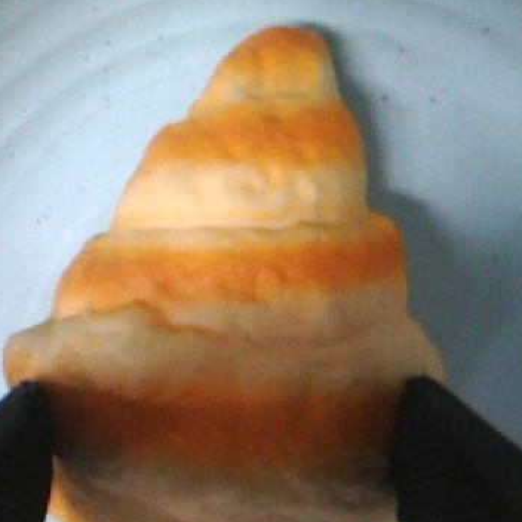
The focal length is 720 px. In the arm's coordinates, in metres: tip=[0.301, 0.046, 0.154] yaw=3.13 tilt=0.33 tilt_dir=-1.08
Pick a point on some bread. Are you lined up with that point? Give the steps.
Bread: at (226, 349)
Going straight down, the gripper lands at: (238, 435)
Gap right in the picture ≈ 0.000 m
Gap up in the picture ≈ 0.015 m
Picture right, in the arm's axes = (cos(yaw), sin(yaw)) = (cos(3.13), sin(3.13)) = (-1.000, 0.012)
Picture up, in the arm's axes = (-sin(yaw), cos(yaw)) = (-0.012, -1.000)
Move = gap right × picture right + gap up × picture up = 0.000 × (-1.000, 0.012) + 0.015 × (-0.012, -1.000) = (0.000, -0.015) m
Target = tip + move = (0.301, 0.046) + (0.000, -0.015) = (0.301, 0.031) m
Distance to move = √(0.000² + (-0.015)²) = 0.015 m
Lined up (within 0.02 m)? 0.015 < 0.02, so yes
